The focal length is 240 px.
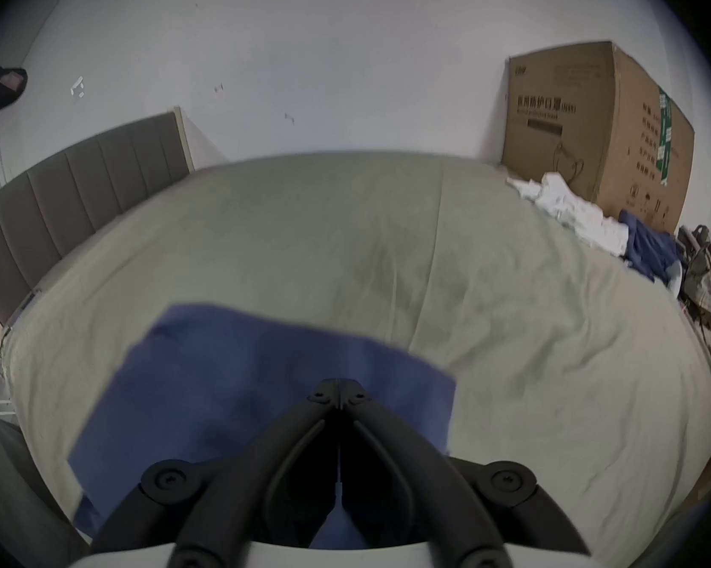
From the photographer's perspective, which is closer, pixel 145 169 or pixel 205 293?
pixel 205 293

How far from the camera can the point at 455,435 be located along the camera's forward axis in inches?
5.14

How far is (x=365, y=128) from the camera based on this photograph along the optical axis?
87.2cm

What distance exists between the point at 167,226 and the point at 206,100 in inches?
35.50

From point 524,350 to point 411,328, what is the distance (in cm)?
10.7

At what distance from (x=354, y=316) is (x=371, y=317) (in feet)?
0.05

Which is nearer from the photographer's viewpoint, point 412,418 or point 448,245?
point 412,418

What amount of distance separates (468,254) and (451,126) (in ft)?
2.79

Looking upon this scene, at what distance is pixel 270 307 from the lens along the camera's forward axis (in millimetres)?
224

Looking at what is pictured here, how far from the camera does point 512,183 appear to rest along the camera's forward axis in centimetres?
56.7

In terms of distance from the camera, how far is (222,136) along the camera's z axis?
91.1 cm

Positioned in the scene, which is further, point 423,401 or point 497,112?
point 497,112

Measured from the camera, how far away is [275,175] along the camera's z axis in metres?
0.62

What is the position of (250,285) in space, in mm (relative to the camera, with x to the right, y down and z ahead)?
(-114, 2, 249)

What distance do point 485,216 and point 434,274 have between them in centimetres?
22.0

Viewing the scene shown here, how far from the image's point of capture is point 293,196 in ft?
1.53

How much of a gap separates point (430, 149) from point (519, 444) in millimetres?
1053

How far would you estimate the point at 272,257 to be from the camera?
290 mm

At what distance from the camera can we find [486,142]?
83.5 centimetres

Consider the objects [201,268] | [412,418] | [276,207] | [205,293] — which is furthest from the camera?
[276,207]

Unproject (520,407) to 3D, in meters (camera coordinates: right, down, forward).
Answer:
(0.124, 0.091, 0.139)

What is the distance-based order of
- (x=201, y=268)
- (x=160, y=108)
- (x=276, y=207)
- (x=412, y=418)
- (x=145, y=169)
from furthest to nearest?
1. (x=160, y=108)
2. (x=145, y=169)
3. (x=276, y=207)
4. (x=201, y=268)
5. (x=412, y=418)

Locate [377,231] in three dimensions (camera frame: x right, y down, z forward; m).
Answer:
(0.032, -0.074, 0.335)
